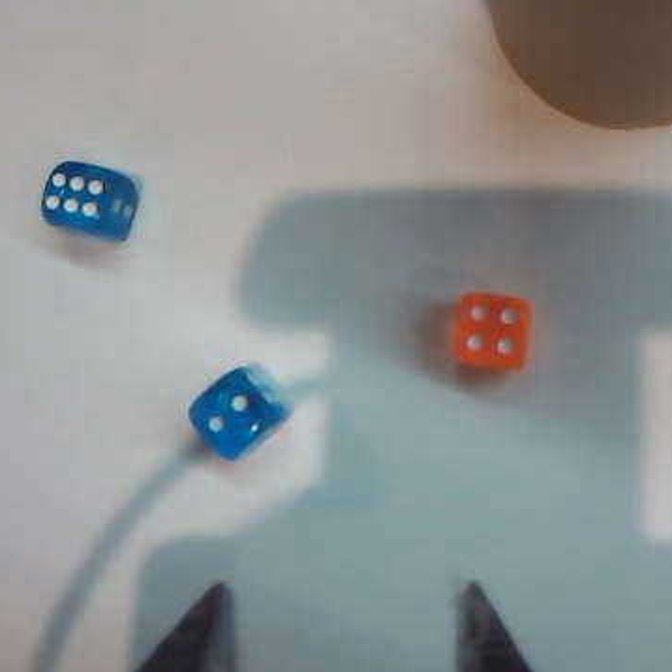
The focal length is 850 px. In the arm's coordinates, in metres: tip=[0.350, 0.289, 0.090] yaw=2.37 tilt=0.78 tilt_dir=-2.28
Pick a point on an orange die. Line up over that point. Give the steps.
Orange die: pixel (492, 320)
Spot straight below the gripper: (392, 538)
Offset right in the image ~ 0.016 m
Offset up in the image ~ 0.035 m
Image right, in the arm's axes = (cos(yaw), sin(yaw)) = (cos(2.37), sin(2.37)) = (-0.717, 0.697)
Image up, in the arm's axes = (-sin(yaw), cos(yaw)) = (-0.697, -0.717)
Move = offset right * image right + offset up * image up = 0.016 * (-0.717, 0.697) + 0.035 * (-0.697, -0.717) = (-0.036, -0.014) m
Goal = tip + move = (0.350, 0.289) + (-0.036, -0.014) = (0.314, 0.275) m
Length of the move = sqrt((-0.036)**2 + (-0.014)**2) = 0.039 m
Lined up before the move (within 0.02 m)? 0.039 >= 0.02, so no
